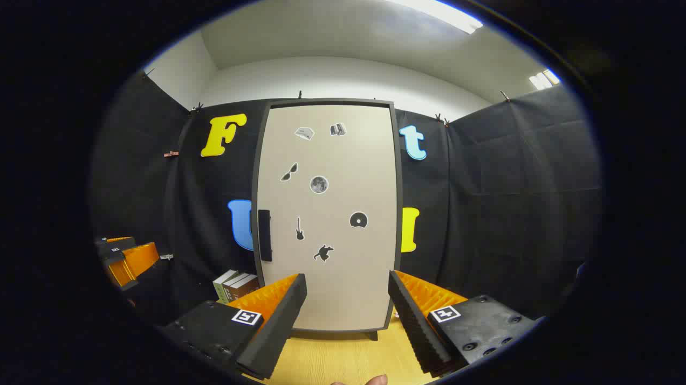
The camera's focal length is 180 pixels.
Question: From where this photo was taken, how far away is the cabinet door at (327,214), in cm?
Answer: 40.5

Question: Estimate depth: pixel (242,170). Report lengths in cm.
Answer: 80.6

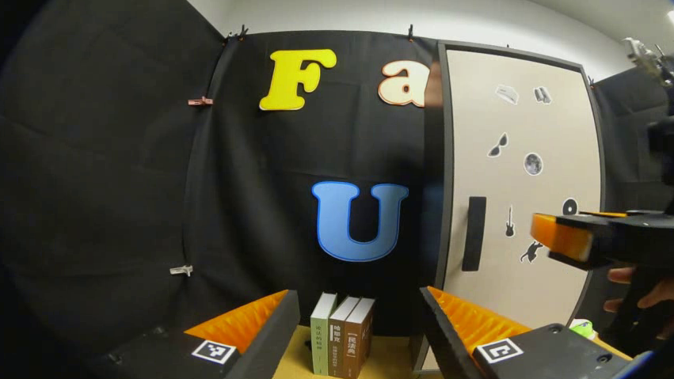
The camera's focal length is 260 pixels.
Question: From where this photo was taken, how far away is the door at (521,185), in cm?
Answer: 36.2

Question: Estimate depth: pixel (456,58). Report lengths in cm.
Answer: 39.9

